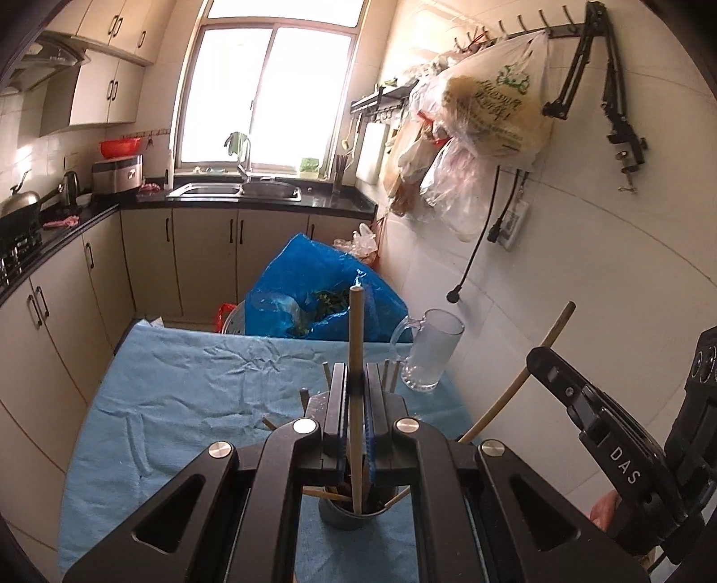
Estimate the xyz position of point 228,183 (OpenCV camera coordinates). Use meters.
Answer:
(-0.821, -0.746, 1.518)

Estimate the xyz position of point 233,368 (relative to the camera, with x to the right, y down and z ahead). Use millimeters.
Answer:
(-227, 126, 462)

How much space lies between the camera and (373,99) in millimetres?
1105

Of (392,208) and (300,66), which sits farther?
(300,66)

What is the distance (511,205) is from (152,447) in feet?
2.668

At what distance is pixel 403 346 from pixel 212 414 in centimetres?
43.3

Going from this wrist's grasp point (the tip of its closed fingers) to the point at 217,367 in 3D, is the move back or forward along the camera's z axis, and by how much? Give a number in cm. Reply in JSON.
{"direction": "forward", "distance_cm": 32.3}

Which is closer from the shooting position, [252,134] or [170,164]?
[170,164]

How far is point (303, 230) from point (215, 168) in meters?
0.947

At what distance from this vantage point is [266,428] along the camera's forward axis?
14.89 inches

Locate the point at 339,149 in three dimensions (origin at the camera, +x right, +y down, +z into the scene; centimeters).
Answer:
(-11.5, -100.3, 163.5)

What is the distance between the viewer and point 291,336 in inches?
29.93

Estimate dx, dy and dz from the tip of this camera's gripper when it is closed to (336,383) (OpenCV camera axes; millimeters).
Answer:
(-8, -2, -26)

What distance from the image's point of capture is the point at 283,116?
1529mm

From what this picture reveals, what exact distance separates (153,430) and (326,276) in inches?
24.55

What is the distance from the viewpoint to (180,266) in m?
1.292

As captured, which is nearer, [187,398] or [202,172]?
[187,398]

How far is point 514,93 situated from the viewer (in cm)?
32.7

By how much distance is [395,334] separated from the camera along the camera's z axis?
505mm

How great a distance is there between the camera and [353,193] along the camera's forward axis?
5.656ft

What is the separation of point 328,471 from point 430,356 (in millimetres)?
444

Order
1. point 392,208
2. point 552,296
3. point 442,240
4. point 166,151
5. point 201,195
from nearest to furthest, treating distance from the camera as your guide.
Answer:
point 552,296
point 442,240
point 392,208
point 201,195
point 166,151

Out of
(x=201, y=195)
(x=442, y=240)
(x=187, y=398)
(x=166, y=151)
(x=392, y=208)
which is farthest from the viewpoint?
(x=166, y=151)

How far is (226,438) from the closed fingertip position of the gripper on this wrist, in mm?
335

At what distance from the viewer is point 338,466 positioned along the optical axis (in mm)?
69

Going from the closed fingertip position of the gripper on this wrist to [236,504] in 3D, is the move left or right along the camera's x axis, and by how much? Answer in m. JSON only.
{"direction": "left", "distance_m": 0.034}

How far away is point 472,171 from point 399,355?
0.473 m
